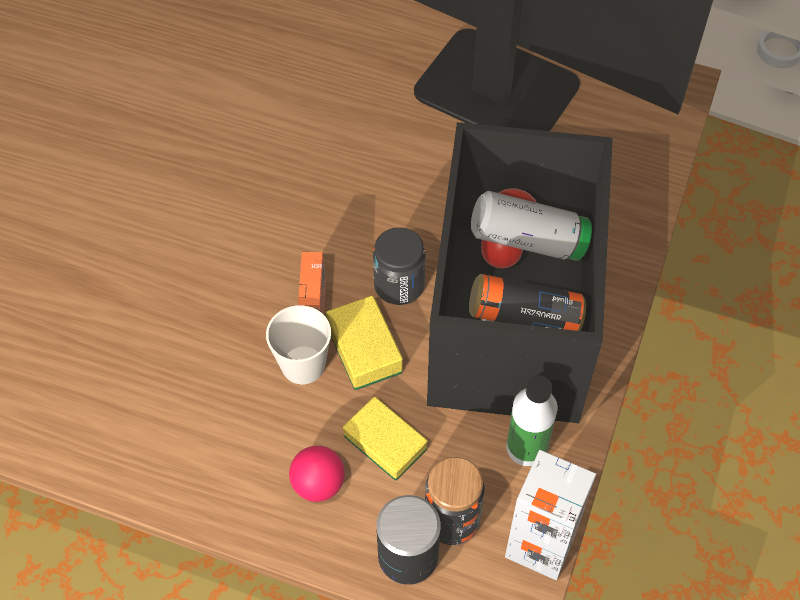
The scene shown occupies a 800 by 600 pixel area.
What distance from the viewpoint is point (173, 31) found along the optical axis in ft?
6.368

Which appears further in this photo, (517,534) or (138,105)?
(138,105)

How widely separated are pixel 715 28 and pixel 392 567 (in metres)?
1.627

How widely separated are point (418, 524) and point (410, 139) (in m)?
0.662

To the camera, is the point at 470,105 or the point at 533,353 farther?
the point at 470,105

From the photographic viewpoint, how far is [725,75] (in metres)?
2.715

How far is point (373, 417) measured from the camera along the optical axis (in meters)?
1.551

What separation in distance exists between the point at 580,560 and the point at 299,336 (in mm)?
810

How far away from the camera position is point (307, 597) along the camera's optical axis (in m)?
2.112

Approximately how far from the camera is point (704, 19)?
154.0 cm

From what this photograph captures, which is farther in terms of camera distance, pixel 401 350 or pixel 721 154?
pixel 721 154

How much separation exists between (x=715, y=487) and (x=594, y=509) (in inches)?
9.02

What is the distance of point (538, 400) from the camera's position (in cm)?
141.3

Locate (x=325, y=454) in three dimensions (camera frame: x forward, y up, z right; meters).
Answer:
(1.485, -0.190, -0.091)

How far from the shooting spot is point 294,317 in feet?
5.200

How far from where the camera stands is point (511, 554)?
4.805 ft

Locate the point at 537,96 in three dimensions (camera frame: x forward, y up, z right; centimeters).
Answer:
(185.4, 31.2, 21.1)
